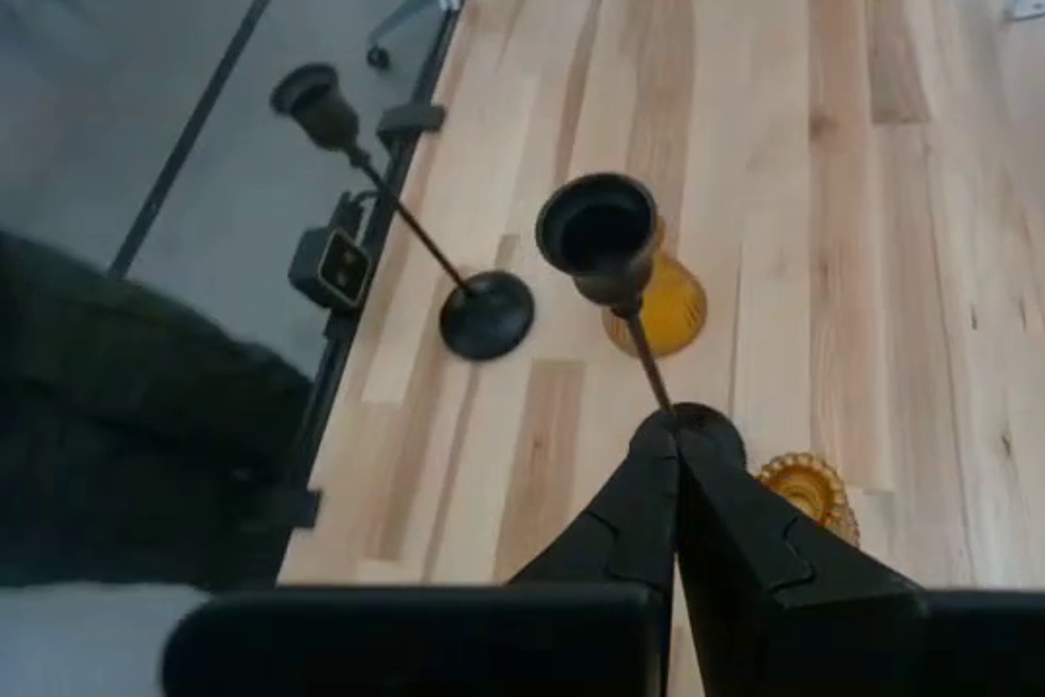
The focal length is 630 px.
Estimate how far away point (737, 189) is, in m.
0.45
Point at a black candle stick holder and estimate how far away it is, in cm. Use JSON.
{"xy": [490, 305], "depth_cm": 43.0}
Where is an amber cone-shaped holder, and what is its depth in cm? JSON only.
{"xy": [797, 474], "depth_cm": 27.5}
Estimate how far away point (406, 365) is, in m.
0.44
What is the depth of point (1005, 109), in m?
0.43
